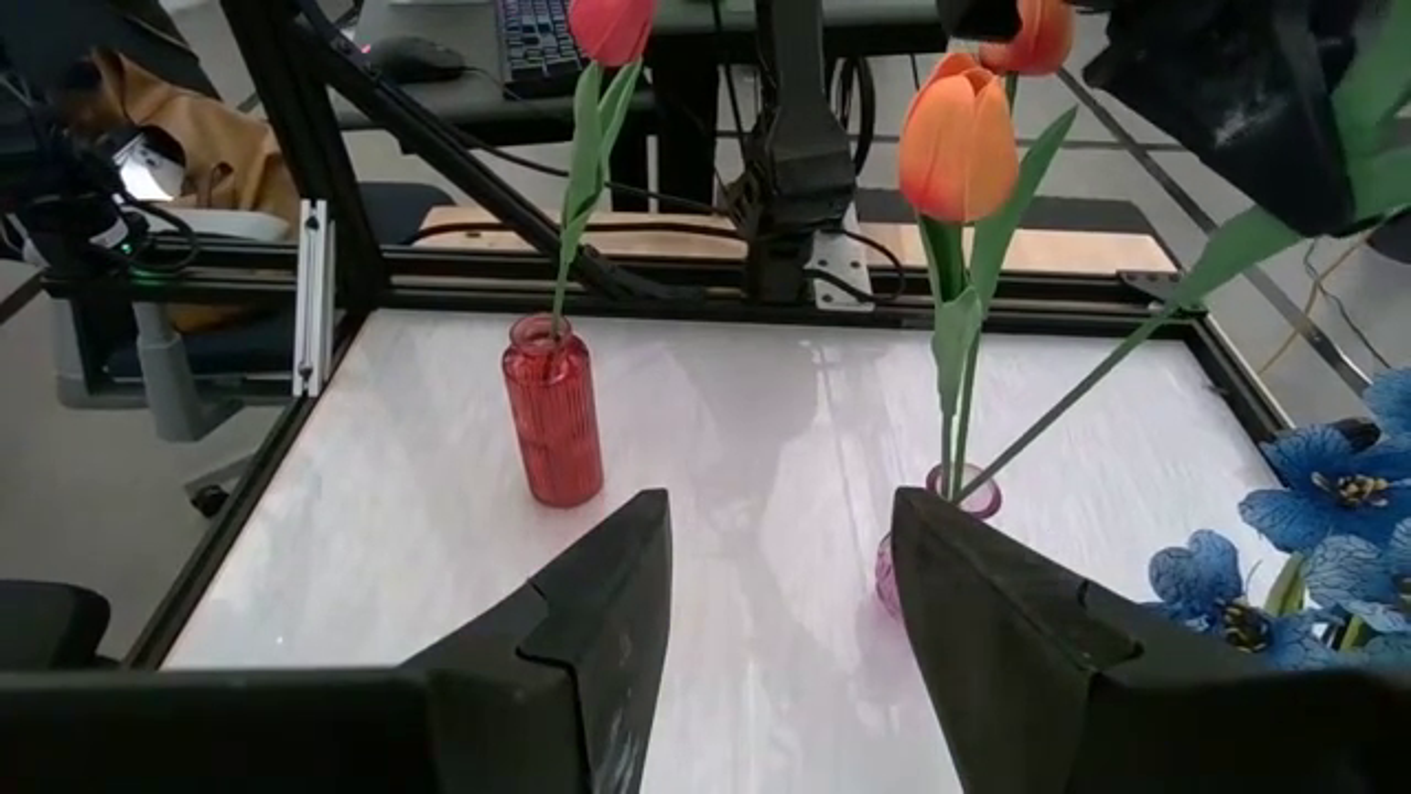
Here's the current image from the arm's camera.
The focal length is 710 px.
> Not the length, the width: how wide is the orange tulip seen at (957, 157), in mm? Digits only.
30
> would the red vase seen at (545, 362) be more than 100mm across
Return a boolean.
false
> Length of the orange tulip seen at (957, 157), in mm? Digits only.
47
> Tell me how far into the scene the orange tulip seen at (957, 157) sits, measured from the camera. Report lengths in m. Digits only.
0.195
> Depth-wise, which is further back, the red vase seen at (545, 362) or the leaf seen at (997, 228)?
red vase
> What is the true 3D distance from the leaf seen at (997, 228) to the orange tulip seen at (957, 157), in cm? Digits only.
3.5
